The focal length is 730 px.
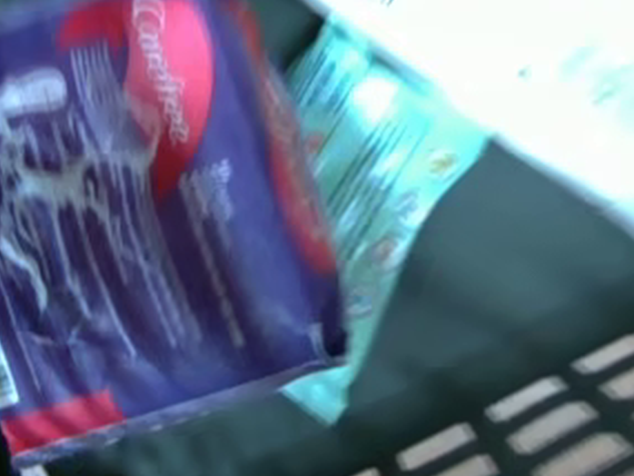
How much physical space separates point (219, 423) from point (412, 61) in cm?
15.4

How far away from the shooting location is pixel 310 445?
0.940 feet

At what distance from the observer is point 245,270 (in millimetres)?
204

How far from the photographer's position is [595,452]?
224mm

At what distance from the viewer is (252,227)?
0.20m

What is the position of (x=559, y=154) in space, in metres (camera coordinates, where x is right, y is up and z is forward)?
(0.083, 0.029, 0.241)

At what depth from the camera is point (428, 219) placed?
0.28 metres

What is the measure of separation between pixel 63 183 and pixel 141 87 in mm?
34

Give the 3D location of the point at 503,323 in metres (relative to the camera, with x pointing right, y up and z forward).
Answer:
(0.074, -0.033, 0.282)

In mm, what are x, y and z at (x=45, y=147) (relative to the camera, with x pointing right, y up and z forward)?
(-75, 25, 207)

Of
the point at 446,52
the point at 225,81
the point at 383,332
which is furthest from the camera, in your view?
the point at 383,332

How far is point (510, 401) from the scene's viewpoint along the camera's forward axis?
272mm

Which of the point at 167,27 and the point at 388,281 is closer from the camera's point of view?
the point at 167,27

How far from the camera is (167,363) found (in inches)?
8.24

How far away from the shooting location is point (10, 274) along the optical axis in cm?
21.1

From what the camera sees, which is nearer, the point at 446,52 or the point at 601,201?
the point at 446,52

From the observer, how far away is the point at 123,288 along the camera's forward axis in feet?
0.68

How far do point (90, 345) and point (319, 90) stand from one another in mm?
114

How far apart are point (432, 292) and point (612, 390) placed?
2.91 inches

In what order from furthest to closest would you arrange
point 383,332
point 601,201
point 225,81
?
point 383,332 → point 601,201 → point 225,81

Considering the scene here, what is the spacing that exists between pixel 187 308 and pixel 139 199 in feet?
0.11

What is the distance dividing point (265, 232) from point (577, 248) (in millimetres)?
139
